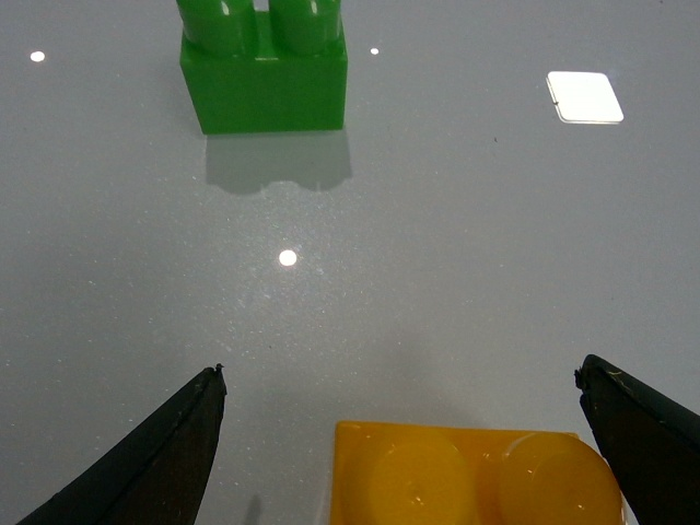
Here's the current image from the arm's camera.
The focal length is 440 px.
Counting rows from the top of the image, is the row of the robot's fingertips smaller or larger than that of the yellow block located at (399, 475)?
Smaller.
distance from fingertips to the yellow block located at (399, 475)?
25 mm.
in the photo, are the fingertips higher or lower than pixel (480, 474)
Higher.
